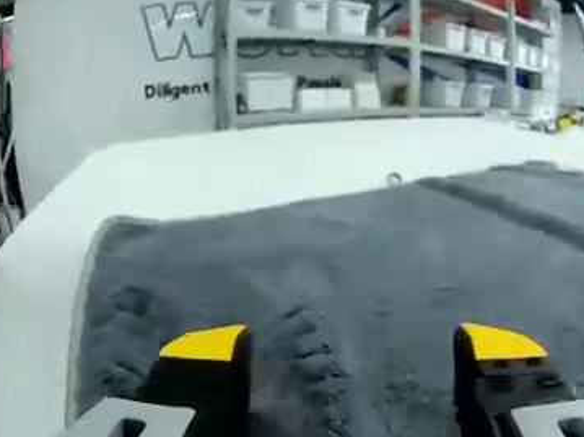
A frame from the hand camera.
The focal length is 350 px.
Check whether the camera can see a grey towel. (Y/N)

Y

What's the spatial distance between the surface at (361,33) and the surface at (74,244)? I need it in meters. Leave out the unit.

2.540

